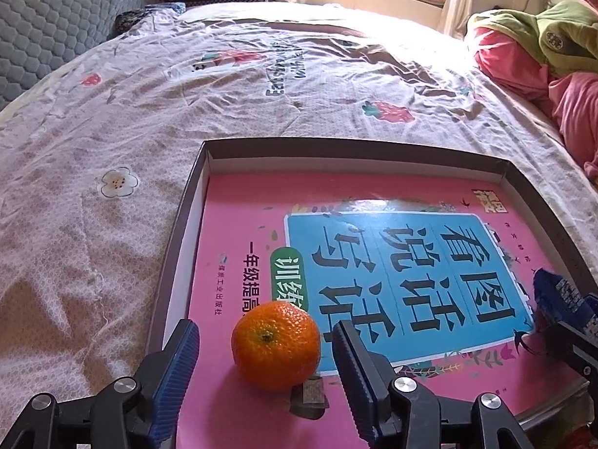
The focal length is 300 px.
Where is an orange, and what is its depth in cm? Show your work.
Pixel: (277, 339)
Edge pixels: (235, 363), (317, 328)
Size in pixels = sqrt((317 - 235)**2 + (363 - 328)**2) = 89 px
True size ~ 3.8 cm
Depth = focal length * true size / size in pixels = 300 * 3.8 / 89 = 12.8 cm
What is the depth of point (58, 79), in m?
0.416
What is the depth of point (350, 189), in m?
0.228
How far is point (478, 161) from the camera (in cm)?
23.2
